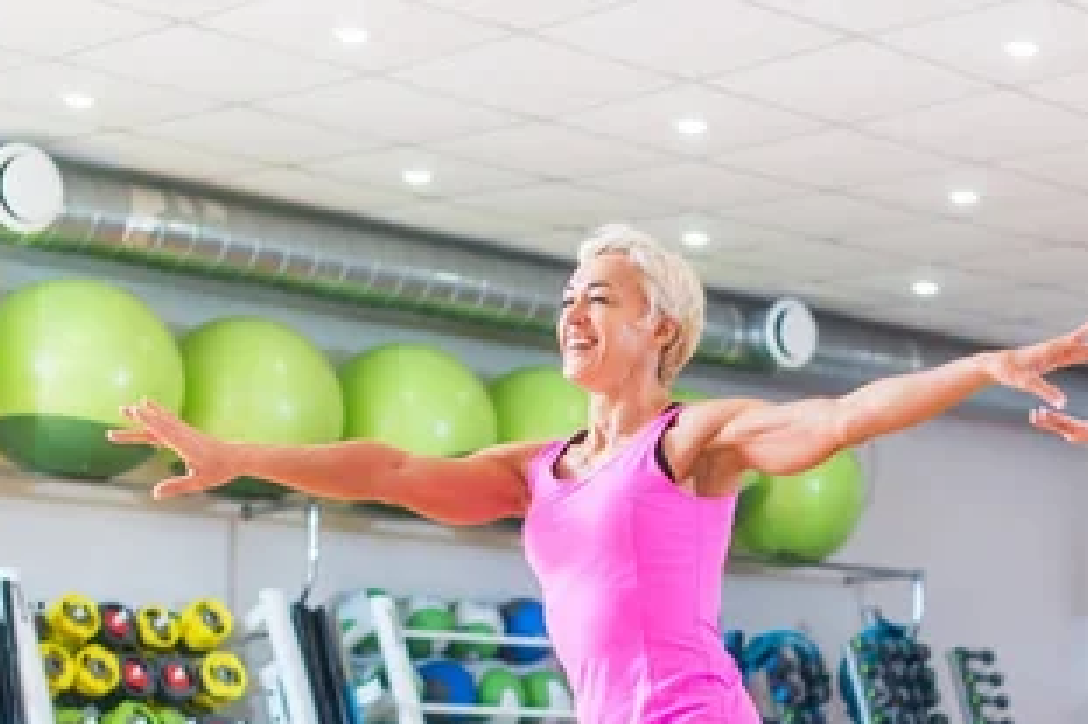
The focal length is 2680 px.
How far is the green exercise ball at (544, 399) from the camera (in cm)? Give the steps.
Edges: (492, 402), (587, 402)
Real span ≈ 31.3 cm
Span in the image = 587 − 492 = 95 px
Depth = focal length × real span / span in the image = 2680 × 31.3 / 95 = 883.0 cm
